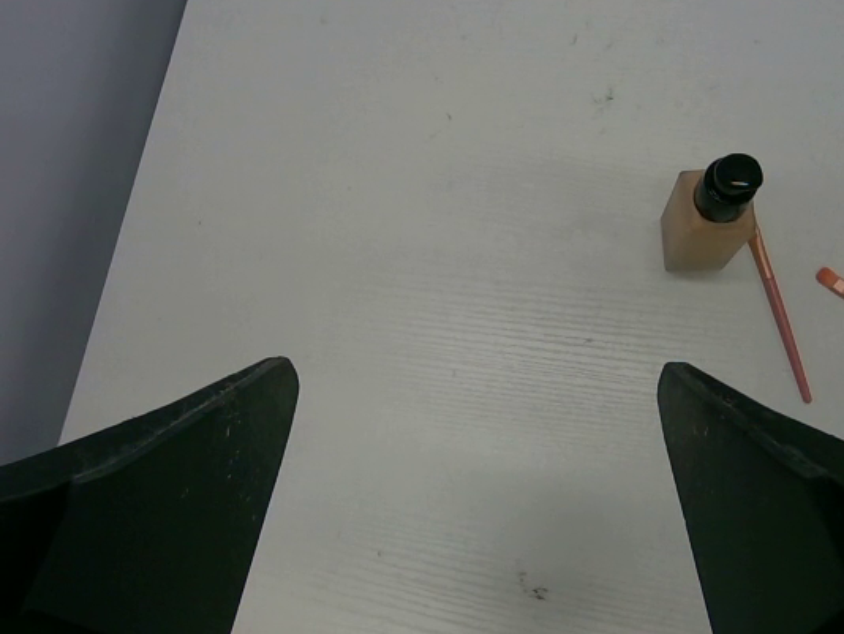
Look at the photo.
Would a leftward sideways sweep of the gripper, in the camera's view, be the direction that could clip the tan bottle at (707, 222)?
No
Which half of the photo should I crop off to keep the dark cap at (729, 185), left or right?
Left
